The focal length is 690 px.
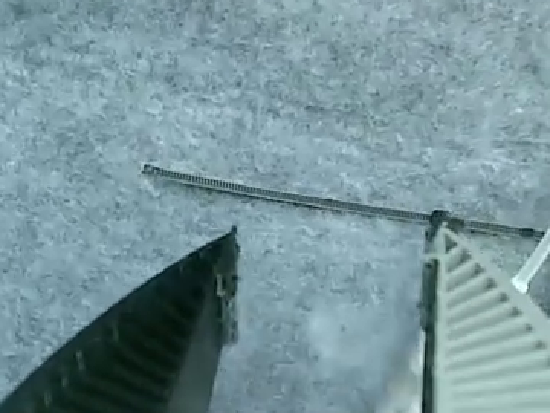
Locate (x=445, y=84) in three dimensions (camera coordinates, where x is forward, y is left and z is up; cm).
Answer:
(16.7, -4.2, 3.0)

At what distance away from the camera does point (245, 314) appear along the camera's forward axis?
0.194 metres

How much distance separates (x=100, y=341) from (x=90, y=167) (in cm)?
8.9

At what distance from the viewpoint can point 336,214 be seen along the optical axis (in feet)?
0.596

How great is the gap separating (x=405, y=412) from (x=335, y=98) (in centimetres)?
8.2

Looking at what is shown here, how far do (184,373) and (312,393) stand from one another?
0.102 metres

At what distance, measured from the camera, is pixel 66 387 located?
3.70 inches

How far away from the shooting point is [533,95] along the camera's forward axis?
0.546ft

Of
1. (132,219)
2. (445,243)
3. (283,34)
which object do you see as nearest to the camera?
(445,243)

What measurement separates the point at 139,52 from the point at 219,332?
8.0 centimetres

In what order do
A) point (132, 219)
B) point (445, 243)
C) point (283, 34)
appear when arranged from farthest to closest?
point (132, 219)
point (283, 34)
point (445, 243)

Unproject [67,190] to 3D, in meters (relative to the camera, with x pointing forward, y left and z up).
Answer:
(0.187, 0.056, 0.004)

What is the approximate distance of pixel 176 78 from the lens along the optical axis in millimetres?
174

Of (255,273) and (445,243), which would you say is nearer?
(445,243)

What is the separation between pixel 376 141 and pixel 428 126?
1.3cm

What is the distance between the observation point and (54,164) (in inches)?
7.27

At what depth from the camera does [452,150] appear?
173mm

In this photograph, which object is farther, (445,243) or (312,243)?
(312,243)

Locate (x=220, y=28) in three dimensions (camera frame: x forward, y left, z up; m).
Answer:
(0.168, 0.013, 0.044)

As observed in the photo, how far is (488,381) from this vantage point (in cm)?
9.4

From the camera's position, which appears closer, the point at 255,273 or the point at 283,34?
the point at 283,34

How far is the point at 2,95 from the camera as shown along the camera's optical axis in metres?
0.180

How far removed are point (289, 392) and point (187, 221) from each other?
5.8 centimetres
